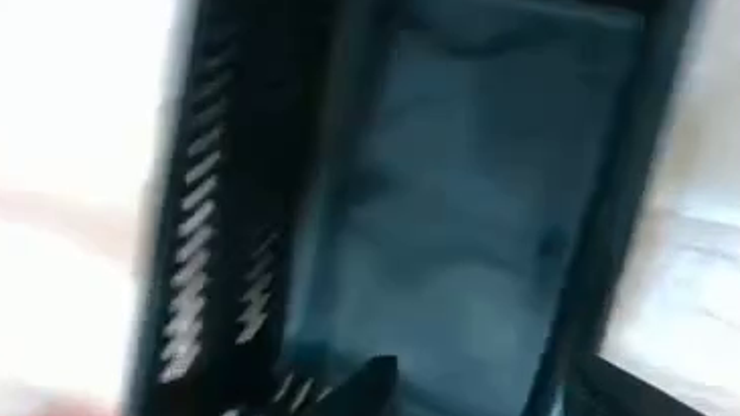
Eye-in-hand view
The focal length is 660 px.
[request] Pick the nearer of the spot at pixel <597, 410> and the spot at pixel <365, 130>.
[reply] Looks like the spot at pixel <597, 410>.
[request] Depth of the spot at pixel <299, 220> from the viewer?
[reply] Depth: 23.4 cm.
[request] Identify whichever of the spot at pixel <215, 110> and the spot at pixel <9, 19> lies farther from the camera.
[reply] The spot at pixel <9, 19> sits farther back.
